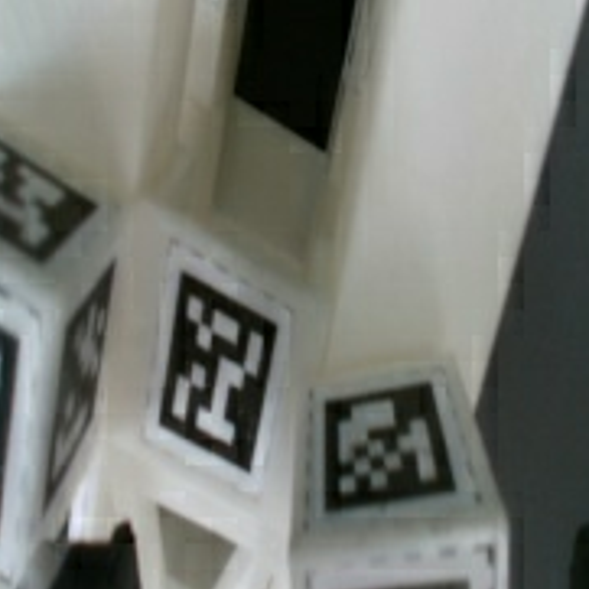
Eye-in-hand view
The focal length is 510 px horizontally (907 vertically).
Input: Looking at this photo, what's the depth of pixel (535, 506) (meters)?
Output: ~0.217 m.
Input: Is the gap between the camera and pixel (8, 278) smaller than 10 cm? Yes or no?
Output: Yes.
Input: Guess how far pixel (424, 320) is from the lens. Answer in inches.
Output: ~3.9 in.
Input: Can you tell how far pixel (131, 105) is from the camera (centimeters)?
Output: ~9.5 cm.
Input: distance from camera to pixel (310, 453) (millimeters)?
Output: ~86 mm.
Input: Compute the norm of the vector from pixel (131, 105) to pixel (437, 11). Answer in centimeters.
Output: ~5.5 cm.
